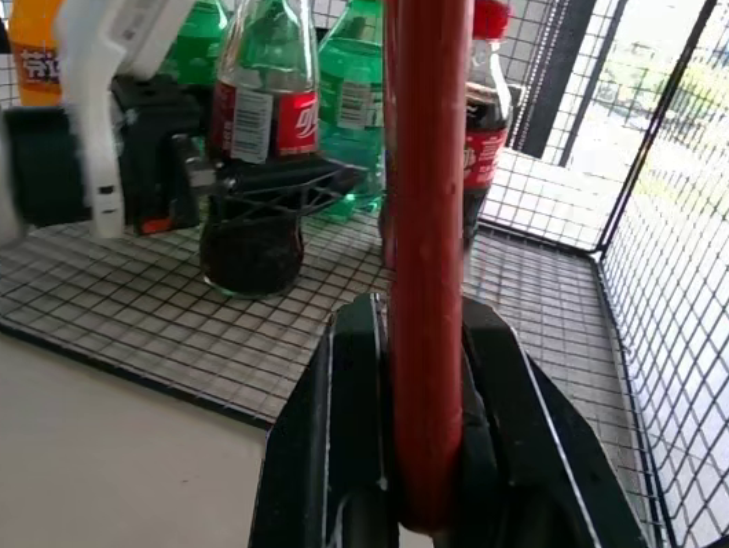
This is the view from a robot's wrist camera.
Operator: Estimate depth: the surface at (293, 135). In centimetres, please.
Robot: 24.1 centimetres
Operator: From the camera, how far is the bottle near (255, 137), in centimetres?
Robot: 23.5 centimetres
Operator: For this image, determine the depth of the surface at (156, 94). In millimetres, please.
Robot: 208 millimetres
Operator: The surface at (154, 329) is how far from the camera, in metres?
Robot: 0.240 metres
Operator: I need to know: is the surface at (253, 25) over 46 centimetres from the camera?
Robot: Nope
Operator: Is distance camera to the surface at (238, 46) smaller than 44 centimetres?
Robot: Yep
